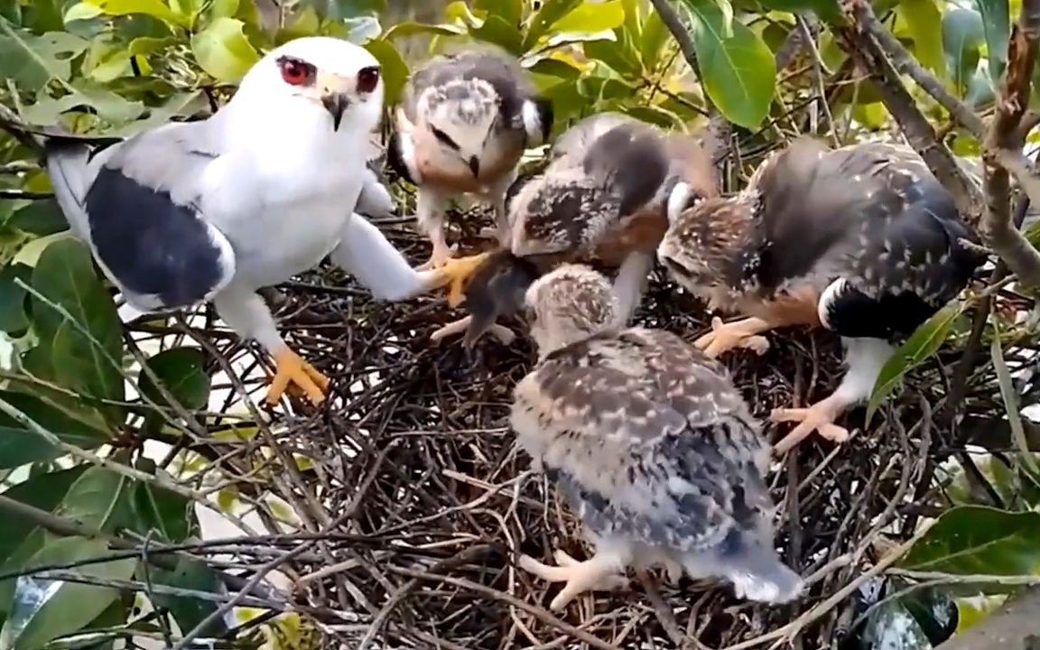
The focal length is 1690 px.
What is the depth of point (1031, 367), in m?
0.59
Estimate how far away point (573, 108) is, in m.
0.69
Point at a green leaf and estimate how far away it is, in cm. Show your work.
Location: (90, 315)
Endpoints: (53, 242), (120, 419)
Size in the image = √((120 - 53)² + (419 - 242)²) = 189 px
Physical size ≈ 6.5 cm
Depth = focal length × physical size / size in the image = 1690 × 6.5 / 189 = 58.1 cm
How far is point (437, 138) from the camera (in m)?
0.66
